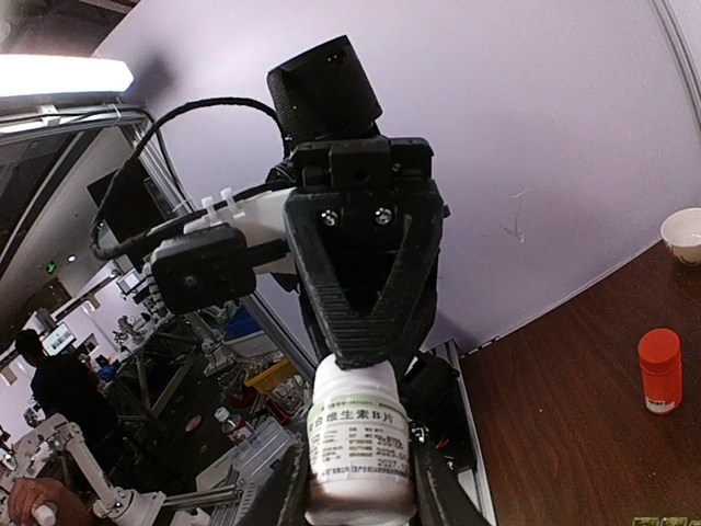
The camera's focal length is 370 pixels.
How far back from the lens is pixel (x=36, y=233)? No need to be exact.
3.18 meters or so.
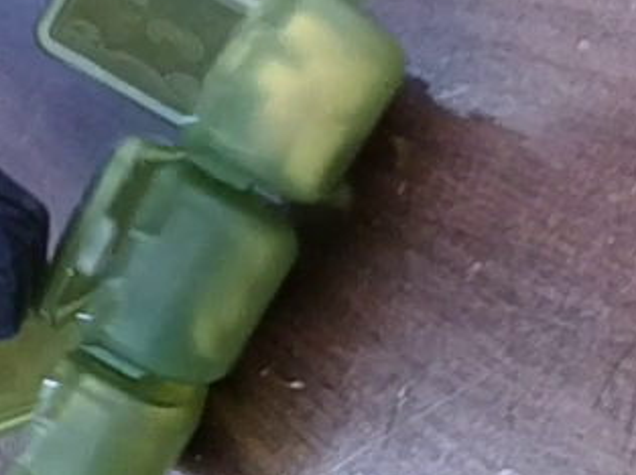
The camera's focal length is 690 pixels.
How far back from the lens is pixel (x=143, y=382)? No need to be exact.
0.09 meters or so.
